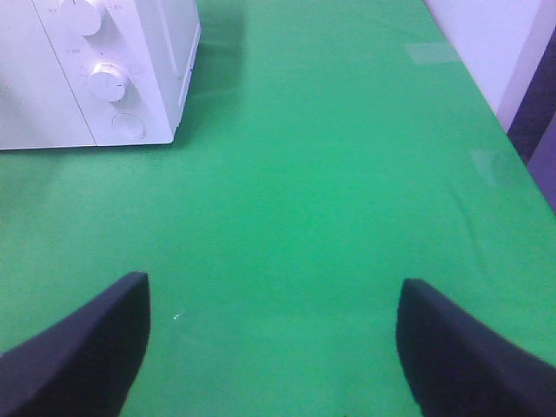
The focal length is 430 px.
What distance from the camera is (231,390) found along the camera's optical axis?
349 mm

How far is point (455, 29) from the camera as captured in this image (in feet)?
2.177

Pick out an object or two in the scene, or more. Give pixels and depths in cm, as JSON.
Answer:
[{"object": "microwave", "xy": [131, 87], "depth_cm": 45.8}]

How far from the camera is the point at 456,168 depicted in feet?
1.639

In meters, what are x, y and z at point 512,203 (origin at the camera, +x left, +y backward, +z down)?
(-0.247, -0.464, 0.012)

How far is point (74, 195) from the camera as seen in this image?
49.3 cm

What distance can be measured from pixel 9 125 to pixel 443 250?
0.486 meters

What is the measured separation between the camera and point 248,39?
0.699 metres

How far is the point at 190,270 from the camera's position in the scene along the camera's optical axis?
1.384 ft

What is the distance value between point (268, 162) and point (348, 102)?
0.154 meters

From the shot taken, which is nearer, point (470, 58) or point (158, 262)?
point (158, 262)

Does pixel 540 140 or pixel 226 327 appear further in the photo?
pixel 540 140

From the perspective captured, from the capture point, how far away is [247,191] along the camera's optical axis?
0.487 metres

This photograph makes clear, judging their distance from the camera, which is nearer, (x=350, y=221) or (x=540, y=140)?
(x=350, y=221)

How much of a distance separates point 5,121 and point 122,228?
18.5cm

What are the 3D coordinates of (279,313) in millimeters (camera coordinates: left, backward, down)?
(-1, -390, 109)

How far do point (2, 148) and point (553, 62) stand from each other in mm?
671

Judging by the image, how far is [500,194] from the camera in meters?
0.472
